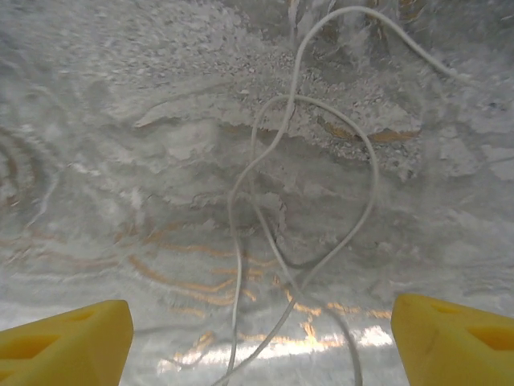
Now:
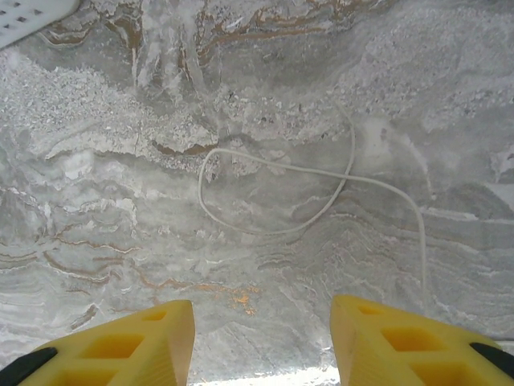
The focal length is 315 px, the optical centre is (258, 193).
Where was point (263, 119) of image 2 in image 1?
[492, 105]
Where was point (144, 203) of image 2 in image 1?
[299, 202]
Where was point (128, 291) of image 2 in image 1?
[267, 314]
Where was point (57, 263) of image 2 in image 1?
[152, 272]
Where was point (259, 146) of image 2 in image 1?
[482, 141]
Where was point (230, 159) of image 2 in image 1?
[436, 154]
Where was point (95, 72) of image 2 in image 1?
[226, 9]
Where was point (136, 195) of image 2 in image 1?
[286, 189]
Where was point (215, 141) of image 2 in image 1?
[417, 128]
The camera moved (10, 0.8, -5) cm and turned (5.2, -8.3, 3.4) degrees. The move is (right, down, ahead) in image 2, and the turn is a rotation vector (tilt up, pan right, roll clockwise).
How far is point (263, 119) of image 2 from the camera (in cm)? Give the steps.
In image 1: (492, 105)
Lens distortion: small
Corrected for the turn = (492, 105) rotated by (-5.2, 8.3, -3.4) degrees = (559, 109)
Disparity in x = 559 - 263 = 296 px
Pixels from centre = 559 - 258 = 301 px
Depth = (focal length × move right - pixels from centre × move ahead) / disparity = (315 × 10 - 301 × (-5)) / 296 = (3150 - (-1505)) / 296 = 4655 / 296 = 15.7 cm
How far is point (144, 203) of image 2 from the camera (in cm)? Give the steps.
In image 1: (299, 202)
Lens distortion: small
Corrected for the turn = (299, 202) rotated by (-5.2, 8.3, -3.4) degrees = (348, 228)
Disparity in x = 348 - 144 = 204 px
Pixels from centre = 348 - 258 = 90 px
Depth = (focal length × move right - pixels from centre × move ahead) / disparity = (315 × 10 - 90 × (-5)) / 204 = (3150 - (-450)) / 204 = 3600 / 204 = 17.6 cm
